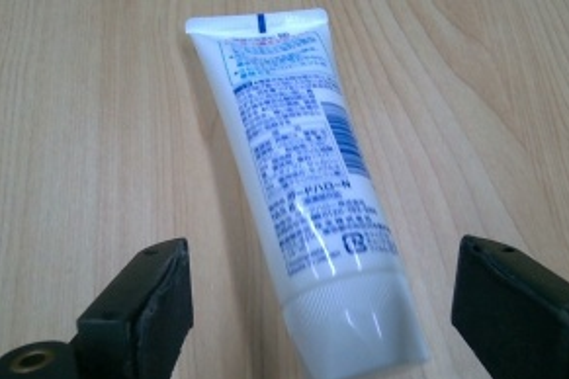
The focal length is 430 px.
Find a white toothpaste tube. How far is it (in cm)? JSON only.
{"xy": [264, 53], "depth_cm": 15.6}
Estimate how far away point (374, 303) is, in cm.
12.4
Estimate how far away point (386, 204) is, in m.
0.168
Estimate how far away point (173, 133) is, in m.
0.170
